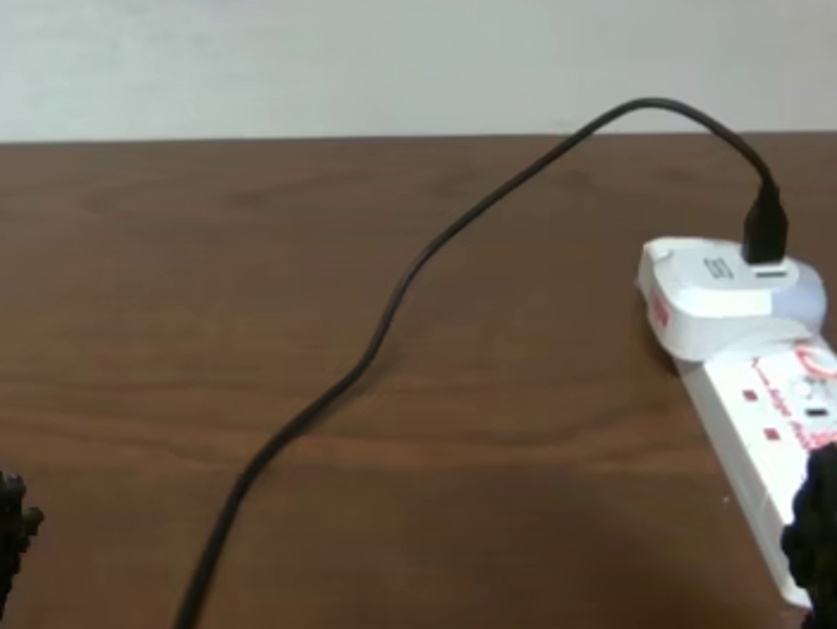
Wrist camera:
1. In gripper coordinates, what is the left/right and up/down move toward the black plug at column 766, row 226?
Right: 6.3 in, down: 2.3 in.
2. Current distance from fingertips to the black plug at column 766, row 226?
11.5 in.
